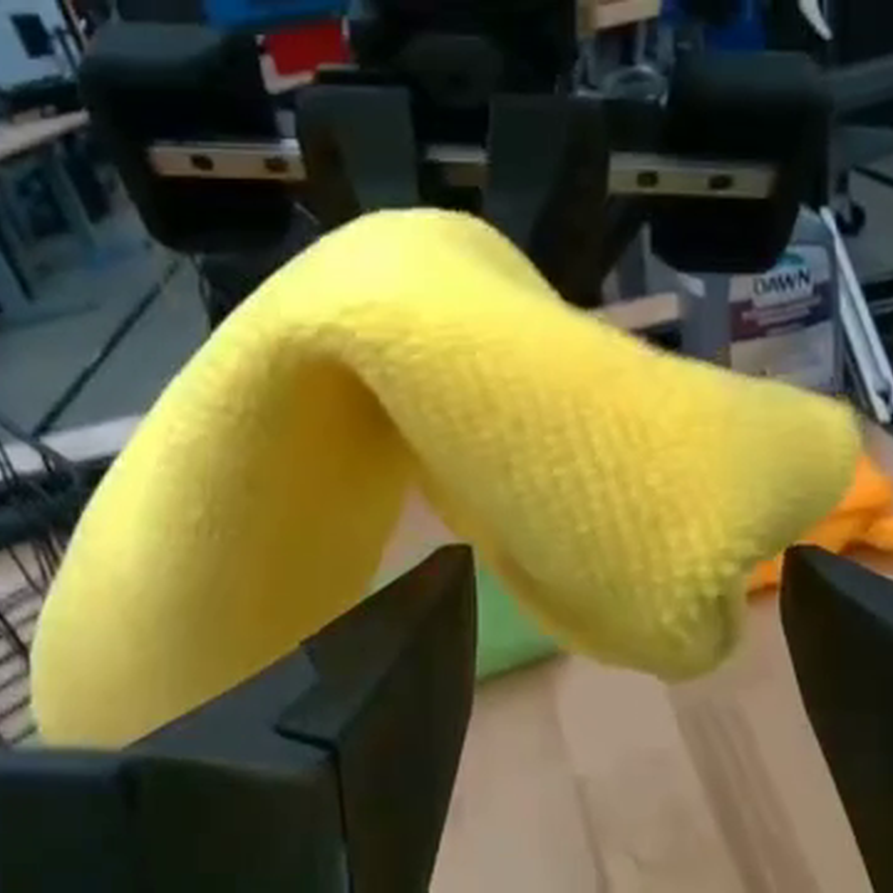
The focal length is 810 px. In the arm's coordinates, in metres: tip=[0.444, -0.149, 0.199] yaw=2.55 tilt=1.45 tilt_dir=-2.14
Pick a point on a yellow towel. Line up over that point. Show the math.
Yellow towel: at (626, 470)
Where the gripper would land: (639, 595)
Error right in the picture ≈ 0.001 m
Error up in the picture ≈ -0.007 m (measured parallel to the ground, though from here the point appears above the landing spot)
Picture right, in the arm's axes = (cos(yaw), sin(yaw)) = (cos(2.55), sin(2.55)) = (-0.830, 0.558)
Picture up, in the arm's axes = (-sin(yaw), cos(yaw)) = (-0.558, -0.830)
Move = error right × picture right + error up × picture up = 0.001 × (-0.830, 0.558) + (-0.007) × (-0.558, -0.830) = (0.003, 0.006) m
New position = tip + move = (0.444, -0.149) + (0.003, 0.006) = (0.447, -0.143) m
Length of the move = √(0.003² + 0.006²) = 0.007 m
Lined up before the move (within 0.02 m)? 0.007 < 0.02, so yes
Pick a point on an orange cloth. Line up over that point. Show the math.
Orange cloth: at (864, 522)
Where the gripper would land: (639, 595)
Error right in the picture ≈ 0.113 m
Error up in the picture ≈ 0.255 m
Picture right, in the arm's axes = (cos(yaw), sin(yaw)) = (cos(2.55), sin(2.55)) = (-0.830, 0.558)
Picture up, in the arm's axes = (-sin(yaw), cos(yaw)) = (-0.558, -0.830)
Move = error right × picture right + error up × picture up = 0.113 × (-0.830, 0.558) + 0.255 × (-0.558, -0.830) = (-0.236, -0.149) m
New position = tip + move = (0.444, -0.149) + (-0.236, -0.149) = (0.208, -0.298) m
Length of the move = √((-0.236)² + (-0.149)²) = 0.279 m
Lined up before the move (within 0.02 m)? 0.279 ≥ 0.02, so no
